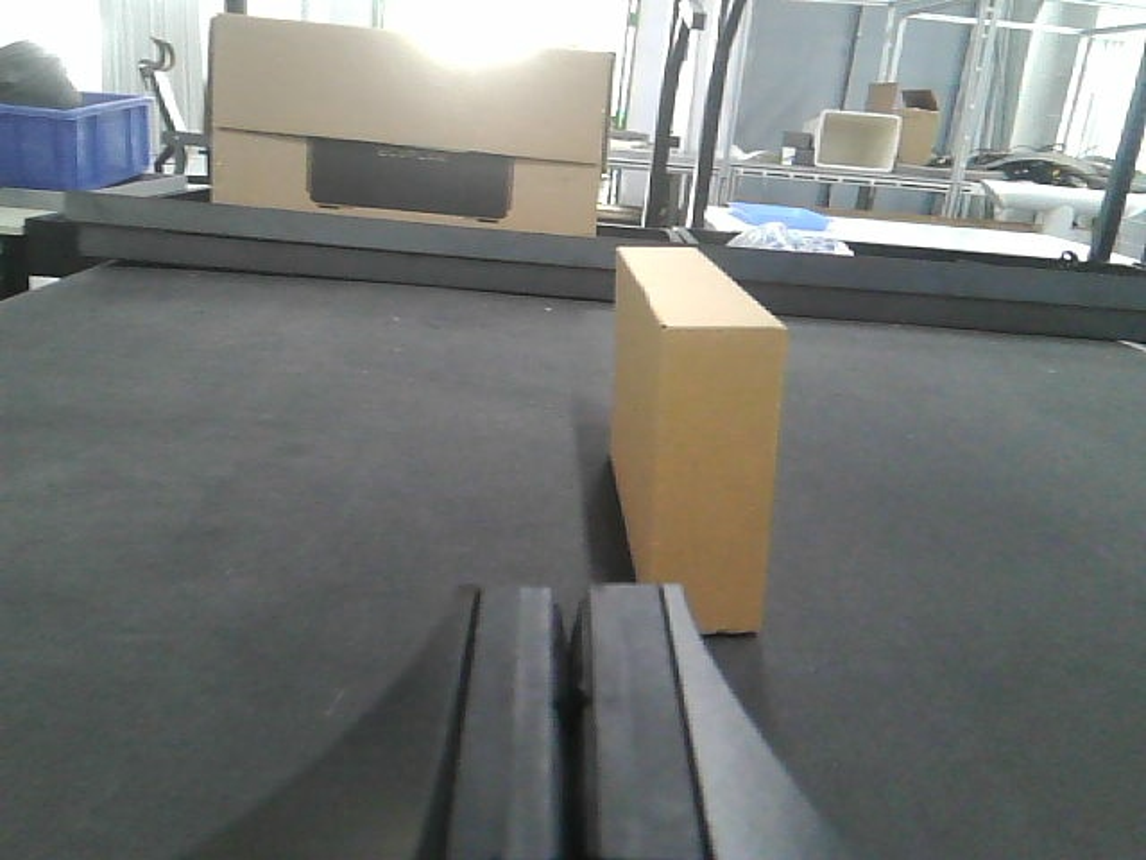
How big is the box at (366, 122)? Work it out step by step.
Physical size ≈ 44.7 cm
Opposite edges: (211, 107), (603, 146)
Apparent size = √((603 - 211)² + (146 - 107)²) = 394 px
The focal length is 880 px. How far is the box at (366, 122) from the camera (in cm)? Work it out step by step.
Distance = focal length × physical size / apparent size = 880 × 44.7 / 394 = 99.8 cm
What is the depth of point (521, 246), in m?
1.03
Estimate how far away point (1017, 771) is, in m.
0.35
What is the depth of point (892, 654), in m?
0.42
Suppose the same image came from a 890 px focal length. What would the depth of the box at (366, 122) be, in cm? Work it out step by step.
Distance = focal length × physical size / apparent size = 890 × 44.7 / 394 = 101.0 cm
